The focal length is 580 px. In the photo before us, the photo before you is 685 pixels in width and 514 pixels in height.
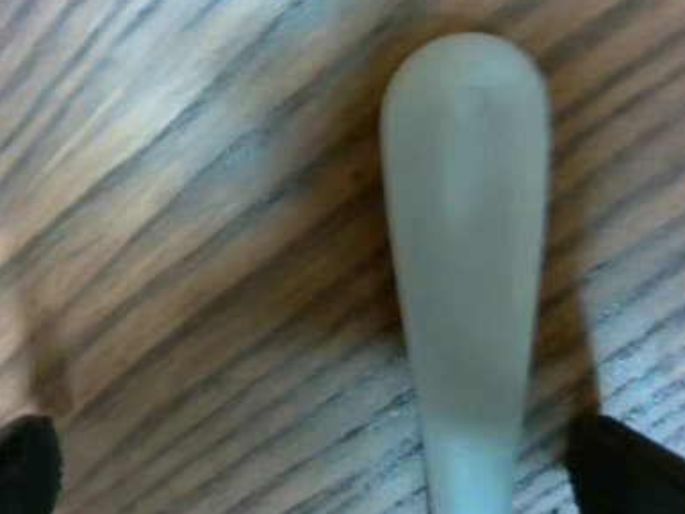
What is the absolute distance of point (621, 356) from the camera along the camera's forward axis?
9.5cm

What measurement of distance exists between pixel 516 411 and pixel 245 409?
0.045 m

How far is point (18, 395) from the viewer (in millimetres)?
101

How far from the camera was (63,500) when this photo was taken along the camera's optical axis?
109 millimetres

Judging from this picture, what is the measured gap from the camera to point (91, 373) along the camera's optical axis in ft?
0.325

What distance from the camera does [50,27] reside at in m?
0.080

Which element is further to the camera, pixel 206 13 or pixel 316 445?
pixel 316 445

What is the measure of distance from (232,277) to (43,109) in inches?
1.52

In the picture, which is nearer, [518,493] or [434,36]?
[434,36]

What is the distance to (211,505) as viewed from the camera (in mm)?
108

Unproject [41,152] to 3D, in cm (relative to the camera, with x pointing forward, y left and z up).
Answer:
(8.6, 4.7, 1.6)

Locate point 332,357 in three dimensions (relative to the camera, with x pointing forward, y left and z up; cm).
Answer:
(9.7, 0.2, -1.7)

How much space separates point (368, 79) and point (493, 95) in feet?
0.057

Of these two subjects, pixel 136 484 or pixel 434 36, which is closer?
pixel 434 36

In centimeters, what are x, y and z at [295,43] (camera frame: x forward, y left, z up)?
(8.0, 0.7, 3.0)

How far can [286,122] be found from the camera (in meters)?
0.084

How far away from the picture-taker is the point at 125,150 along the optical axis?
0.086m

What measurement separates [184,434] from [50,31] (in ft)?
0.229

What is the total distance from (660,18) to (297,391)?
0.077 m

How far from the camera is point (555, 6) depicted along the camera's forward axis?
0.078 meters

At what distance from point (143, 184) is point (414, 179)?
0.041 meters
